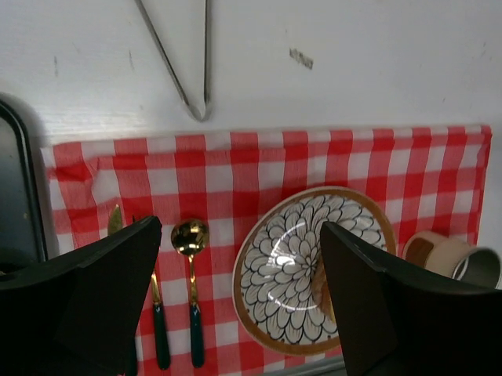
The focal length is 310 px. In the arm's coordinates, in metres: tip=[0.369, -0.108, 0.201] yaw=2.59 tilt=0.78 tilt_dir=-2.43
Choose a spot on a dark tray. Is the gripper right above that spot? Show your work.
Dark tray: pixel (21, 230)
Going straight down, the gripper lands at: (197, 183)
Gap right in the picture ≈ -0.165 m
Gap up in the picture ≈ -0.043 m
Picture right, in the arm's axes = (cos(yaw), sin(yaw)) = (cos(2.59), sin(2.59)) = (-0.852, 0.524)
Picture up, in the arm's axes = (-sin(yaw), cos(yaw)) = (-0.524, -0.852)
Move = gap right · picture right + gap up · picture up = -0.165 · (-0.852, 0.524) + (-0.043) · (-0.524, -0.852) = (0.163, -0.050) m
Goal = tip + move = (0.369, -0.108) + (0.163, -0.050) = (0.532, -0.158) m
Distance to move = √(0.163² + (-0.050)²) = 0.170 m
Lined up (within 0.02 m)? 0.170 ≥ 0.02, so no
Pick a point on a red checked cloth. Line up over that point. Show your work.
Red checked cloth: pixel (222, 179)
Going straight down, the gripper lands at: (197, 183)
Gap right in the picture ≈ 0.025 m
Gap up in the picture ≈ 0.003 m
Picture right, in the arm's axes = (cos(yaw), sin(yaw)) = (cos(2.59), sin(2.59)) = (-0.852, 0.524)
Picture up, in the arm's axes = (-sin(yaw), cos(yaw)) = (-0.524, -0.852)
Move = gap right · picture right + gap up · picture up = 0.025 · (-0.852, 0.524) + 0.003 · (-0.524, -0.852) = (-0.023, 0.011) m
Goal = tip + move = (0.369, -0.108) + (-0.023, 0.011) = (0.346, -0.097) m
Distance to move = √((-0.023)² + 0.011²) = 0.025 m
Lined up before moving (within 0.02 m)? 0.025 ≥ 0.02, so no
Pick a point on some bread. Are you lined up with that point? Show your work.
Bread: pixel (321, 295)
Going straight down, the gripper lands at: (197, 183)
Gap right in the picture ≈ 0.145 m
Gap up in the picture ≈ -0.141 m
Picture right, in the arm's axes = (cos(yaw), sin(yaw)) = (cos(2.59), sin(2.59)) = (-0.852, 0.524)
Picture up, in the arm's axes = (-sin(yaw), cos(yaw)) = (-0.524, -0.852)
Move = gap right · picture right + gap up · picture up = 0.145 · (-0.852, 0.524) + (-0.141) · (-0.524, -0.852) = (-0.050, 0.196) m
Goal = tip + move = (0.369, -0.108) + (-0.050, 0.196) = (0.319, 0.088) m
Distance to move = √((-0.050)² + 0.196²) = 0.202 m
Lined up (within 0.02 m)? 0.202 ≥ 0.02, so no
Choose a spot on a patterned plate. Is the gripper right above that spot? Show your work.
Patterned plate: pixel (278, 258)
Going straight down, the gripper lands at: (197, 183)
Gap right in the picture ≈ 0.092 m
Gap up in the picture ≈ -0.092 m
Picture right, in the arm's axes = (cos(yaw), sin(yaw)) = (cos(2.59), sin(2.59)) = (-0.852, 0.524)
Picture up, in the arm's axes = (-sin(yaw), cos(yaw)) = (-0.524, -0.852)
Move = gap right · picture right + gap up · picture up = 0.092 · (-0.852, 0.524) + (-0.092) · (-0.524, -0.852) = (-0.030, 0.127) m
Goal = tip + move = (0.369, -0.108) + (-0.030, 0.127) = (0.339, 0.019) m
Distance to move = √((-0.030)² + 0.127²) = 0.130 m
Lined up (within 0.02 m)? 0.130 ≥ 0.02, so no
